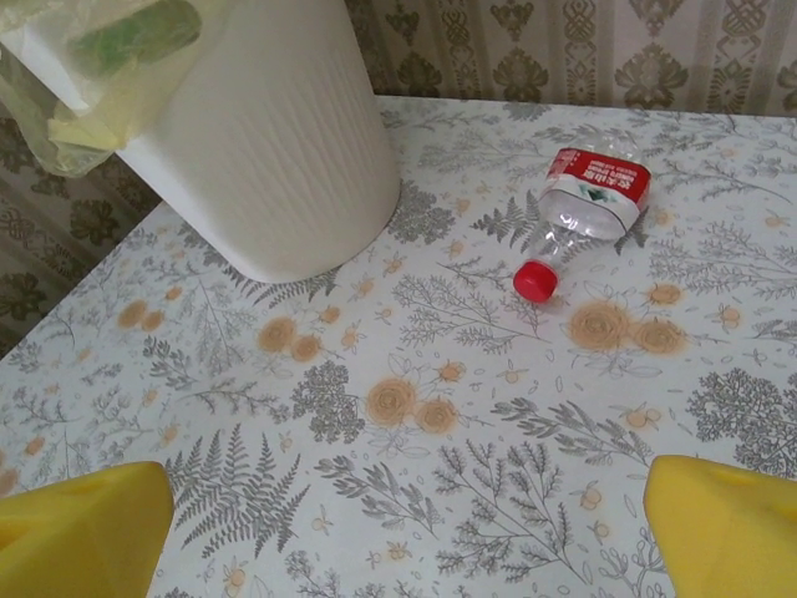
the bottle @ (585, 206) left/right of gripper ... Right
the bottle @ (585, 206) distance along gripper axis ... 31.7 centimetres
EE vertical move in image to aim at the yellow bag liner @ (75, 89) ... Up
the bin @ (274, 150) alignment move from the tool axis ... 10.0 centimetres left / 1.6 centimetres up
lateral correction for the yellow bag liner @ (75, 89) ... 22.1 centimetres left
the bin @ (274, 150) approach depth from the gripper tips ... 32.9 centimetres
